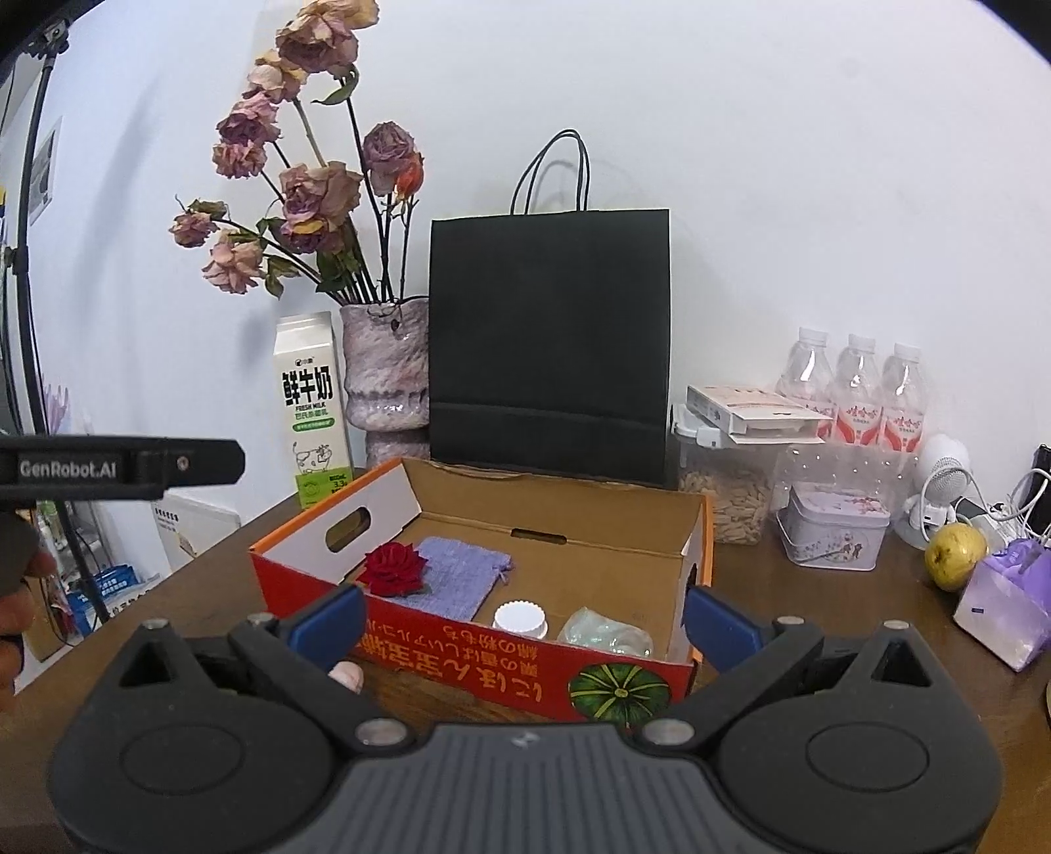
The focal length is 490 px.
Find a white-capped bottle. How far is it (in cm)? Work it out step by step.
Position in the image: (519, 618)
Opposite edges: (495, 611), (547, 624)
Span in the image = sqrt((547 - 495)^2 + (624 - 611)^2) = 54 px
Real span: about 4.0 cm
Distance = focal length * real span / span in the image = 490 * 4.0 / 54 = 36.3 cm
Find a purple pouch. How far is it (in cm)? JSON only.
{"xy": [459, 571], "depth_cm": 42.8}
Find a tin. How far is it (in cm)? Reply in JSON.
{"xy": [835, 533], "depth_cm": 40.5}
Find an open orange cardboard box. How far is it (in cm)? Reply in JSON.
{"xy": [303, 533], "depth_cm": 38.6}
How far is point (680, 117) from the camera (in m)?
0.422
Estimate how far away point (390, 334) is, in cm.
50.0
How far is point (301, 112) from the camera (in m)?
0.395
